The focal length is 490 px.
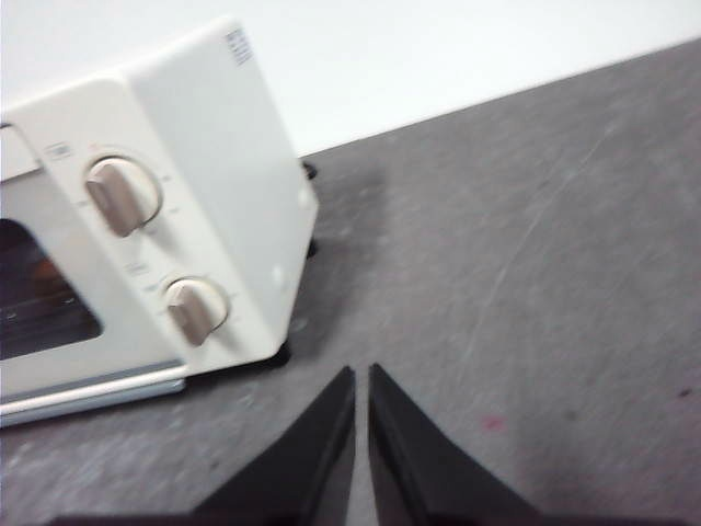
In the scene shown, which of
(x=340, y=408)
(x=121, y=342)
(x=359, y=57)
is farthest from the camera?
(x=359, y=57)

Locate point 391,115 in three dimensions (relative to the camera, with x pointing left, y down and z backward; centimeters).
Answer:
(-4.6, -20.7, -69.9)

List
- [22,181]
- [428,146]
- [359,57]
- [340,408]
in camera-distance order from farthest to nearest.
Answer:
[359,57], [428,146], [22,181], [340,408]

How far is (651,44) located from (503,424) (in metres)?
0.617

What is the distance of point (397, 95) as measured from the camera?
685 mm

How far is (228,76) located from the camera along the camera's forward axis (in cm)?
33.1

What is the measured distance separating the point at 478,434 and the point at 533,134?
0.386m

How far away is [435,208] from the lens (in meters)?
0.464

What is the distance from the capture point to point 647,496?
0.201 m

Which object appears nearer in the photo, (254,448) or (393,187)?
(254,448)

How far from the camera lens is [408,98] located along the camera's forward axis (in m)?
0.686

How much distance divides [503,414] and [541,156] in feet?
1.026

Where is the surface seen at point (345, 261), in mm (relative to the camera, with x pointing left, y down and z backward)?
(12, 0, -435)

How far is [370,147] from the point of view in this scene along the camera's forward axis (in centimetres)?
66.6

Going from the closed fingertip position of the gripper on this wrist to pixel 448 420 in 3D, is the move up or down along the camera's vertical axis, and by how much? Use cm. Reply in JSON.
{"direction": "down", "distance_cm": 5.5}

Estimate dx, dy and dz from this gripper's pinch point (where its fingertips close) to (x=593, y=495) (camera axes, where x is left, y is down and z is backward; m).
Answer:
(-0.097, 0.069, -0.086)

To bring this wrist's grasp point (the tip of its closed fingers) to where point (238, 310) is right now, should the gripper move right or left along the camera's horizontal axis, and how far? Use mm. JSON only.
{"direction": "left", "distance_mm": 72}

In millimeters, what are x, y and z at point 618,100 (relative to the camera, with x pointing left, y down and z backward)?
(-283, -176, -542)

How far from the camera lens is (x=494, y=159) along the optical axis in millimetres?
513

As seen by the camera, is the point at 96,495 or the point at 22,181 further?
the point at 96,495

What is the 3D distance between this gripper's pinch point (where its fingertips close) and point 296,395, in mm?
203

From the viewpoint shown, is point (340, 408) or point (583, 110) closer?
point (340, 408)

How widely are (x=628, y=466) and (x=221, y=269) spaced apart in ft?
0.716

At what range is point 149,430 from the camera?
1.080 ft

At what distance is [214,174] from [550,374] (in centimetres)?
21.3

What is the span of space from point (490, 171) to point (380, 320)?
8.91 inches

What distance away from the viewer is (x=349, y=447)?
101 millimetres
